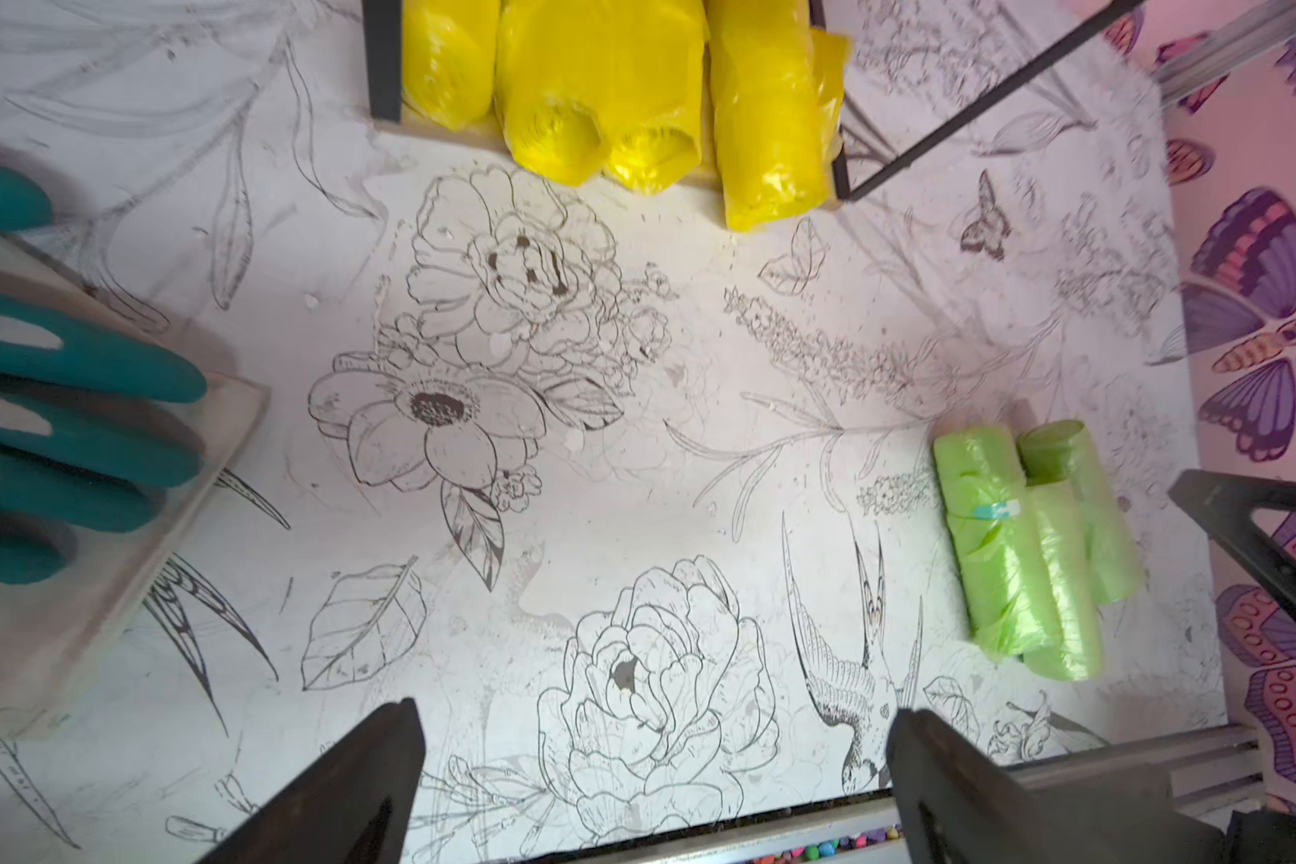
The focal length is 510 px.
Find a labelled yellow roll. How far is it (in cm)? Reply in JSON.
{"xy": [458, 39], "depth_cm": 20.3}
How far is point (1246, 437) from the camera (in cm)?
58.1
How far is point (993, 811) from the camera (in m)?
0.074
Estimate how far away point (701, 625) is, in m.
0.282
